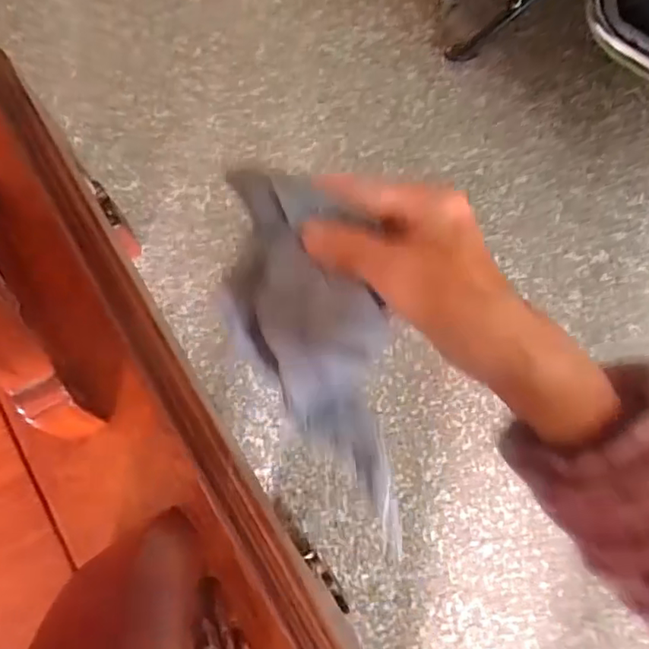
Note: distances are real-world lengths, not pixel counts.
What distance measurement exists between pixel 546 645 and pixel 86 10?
3.383ft

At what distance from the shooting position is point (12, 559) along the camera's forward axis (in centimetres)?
30.3

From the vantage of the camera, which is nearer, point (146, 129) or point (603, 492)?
point (603, 492)

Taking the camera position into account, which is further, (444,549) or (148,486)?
(444,549)

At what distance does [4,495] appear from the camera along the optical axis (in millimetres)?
313

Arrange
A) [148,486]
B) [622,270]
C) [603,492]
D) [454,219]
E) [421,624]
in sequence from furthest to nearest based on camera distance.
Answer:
[622,270] → [421,624] → [148,486] → [454,219] → [603,492]

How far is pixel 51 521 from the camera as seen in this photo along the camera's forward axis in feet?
1.02

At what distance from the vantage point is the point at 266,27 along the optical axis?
81.9 centimetres

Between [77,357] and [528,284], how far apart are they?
0.58 m

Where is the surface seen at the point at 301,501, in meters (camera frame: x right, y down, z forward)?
(-0.027, 0.210, 0.675)

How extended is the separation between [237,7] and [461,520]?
0.77 m

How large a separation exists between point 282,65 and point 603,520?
739mm

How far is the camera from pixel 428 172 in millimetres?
765

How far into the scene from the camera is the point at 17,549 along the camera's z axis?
305 millimetres

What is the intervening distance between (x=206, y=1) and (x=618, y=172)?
62.9 cm

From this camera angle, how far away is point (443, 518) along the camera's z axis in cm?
67.4

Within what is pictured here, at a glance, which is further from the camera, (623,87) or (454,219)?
(623,87)

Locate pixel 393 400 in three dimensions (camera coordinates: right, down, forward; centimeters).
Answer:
(8.5, 9.4, 70.5)

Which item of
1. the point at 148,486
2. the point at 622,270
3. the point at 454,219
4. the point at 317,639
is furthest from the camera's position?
the point at 622,270

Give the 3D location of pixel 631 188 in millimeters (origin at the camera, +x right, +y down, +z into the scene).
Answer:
(407, -181, 757)

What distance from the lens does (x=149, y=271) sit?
29.54 inches

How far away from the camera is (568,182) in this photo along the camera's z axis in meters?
0.76

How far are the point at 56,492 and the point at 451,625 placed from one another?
0.50 meters
